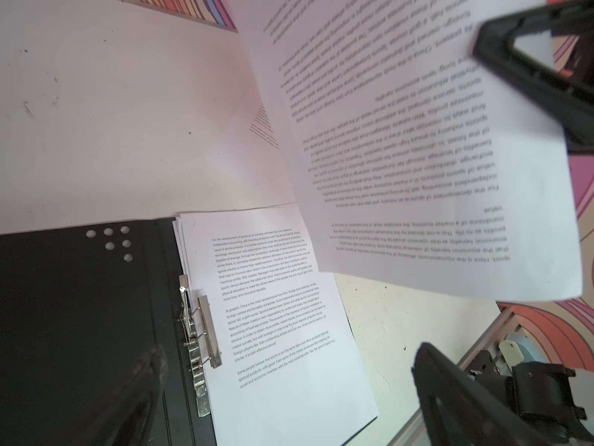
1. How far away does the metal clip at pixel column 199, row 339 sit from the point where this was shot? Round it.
27cm
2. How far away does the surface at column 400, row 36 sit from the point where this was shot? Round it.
15cm
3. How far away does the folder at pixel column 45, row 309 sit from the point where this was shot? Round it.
22cm
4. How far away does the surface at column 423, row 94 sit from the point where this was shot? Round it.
16cm
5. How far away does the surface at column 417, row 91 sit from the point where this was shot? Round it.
16cm
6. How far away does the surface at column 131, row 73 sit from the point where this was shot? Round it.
34cm
